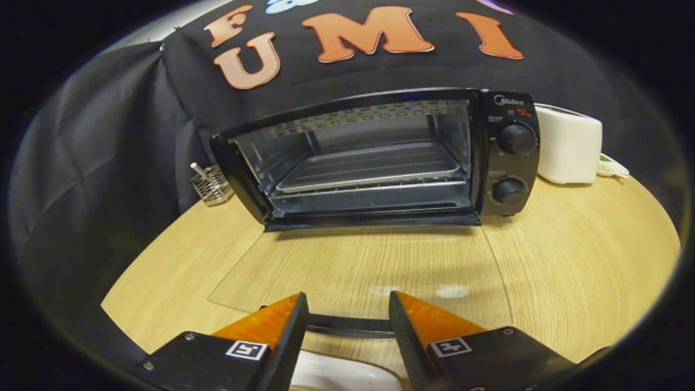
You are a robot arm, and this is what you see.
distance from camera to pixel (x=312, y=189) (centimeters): 29
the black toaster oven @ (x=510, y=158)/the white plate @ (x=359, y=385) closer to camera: white plate
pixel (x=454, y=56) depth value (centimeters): 50
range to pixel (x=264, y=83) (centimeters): 68
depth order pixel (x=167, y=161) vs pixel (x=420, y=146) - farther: pixel (x=167, y=161)
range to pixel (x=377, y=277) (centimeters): 22
